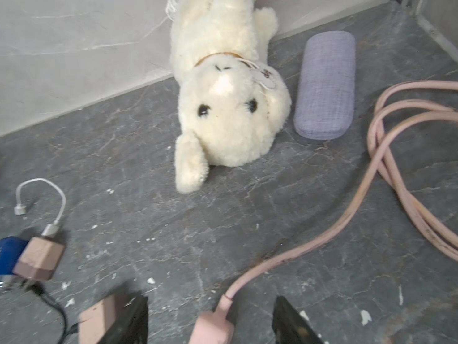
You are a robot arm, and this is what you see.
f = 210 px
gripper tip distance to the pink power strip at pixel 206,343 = 4 inches.
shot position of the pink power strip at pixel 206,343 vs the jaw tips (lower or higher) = Lower.
